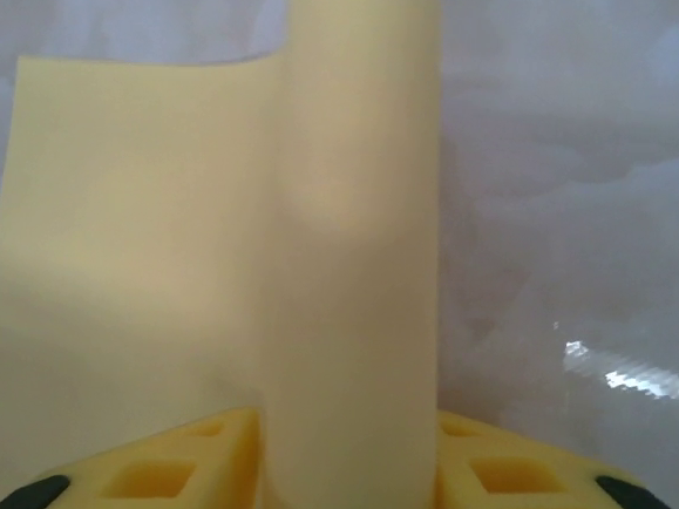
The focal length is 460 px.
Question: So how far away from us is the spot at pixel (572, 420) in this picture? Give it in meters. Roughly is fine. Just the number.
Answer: 0.09

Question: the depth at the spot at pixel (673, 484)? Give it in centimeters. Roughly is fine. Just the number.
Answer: 8

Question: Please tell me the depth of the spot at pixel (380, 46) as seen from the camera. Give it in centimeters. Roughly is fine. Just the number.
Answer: 7

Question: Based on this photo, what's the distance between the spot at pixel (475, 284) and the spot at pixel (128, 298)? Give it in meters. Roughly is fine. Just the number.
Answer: 0.08

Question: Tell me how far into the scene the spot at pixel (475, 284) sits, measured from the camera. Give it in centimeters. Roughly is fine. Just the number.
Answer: 9

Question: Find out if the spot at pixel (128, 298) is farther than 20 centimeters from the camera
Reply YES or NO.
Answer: NO

